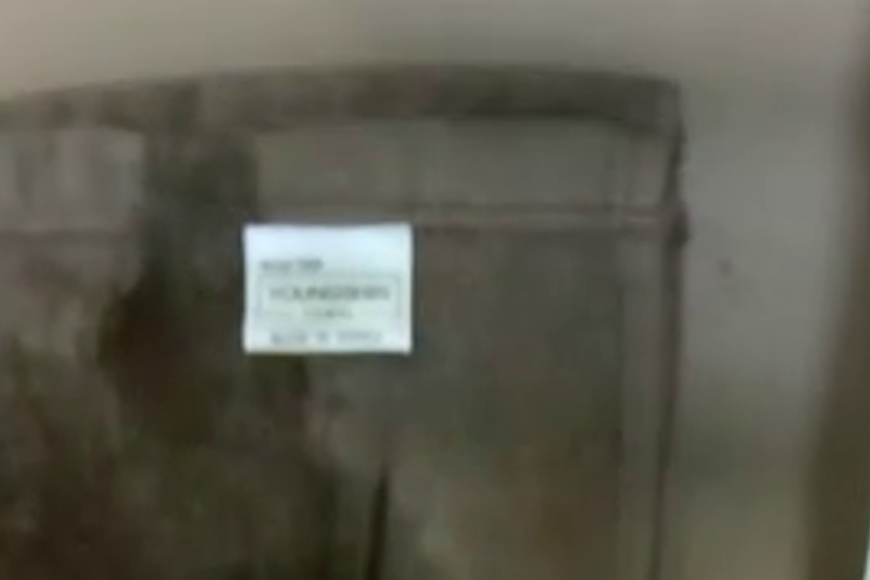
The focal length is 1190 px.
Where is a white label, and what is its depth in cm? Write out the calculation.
Pixel: (324, 285)
Endpoints: (246, 288), (412, 288)
Size in the image = 412 - 246 = 166 px
True size ≈ 3.1 cm
Distance from the camera = focal length · true size / size in the image = 1190 · 3.1 / 166 = 22.2 cm
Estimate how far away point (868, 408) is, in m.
0.214
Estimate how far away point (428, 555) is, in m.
0.220
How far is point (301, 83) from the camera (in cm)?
21.5
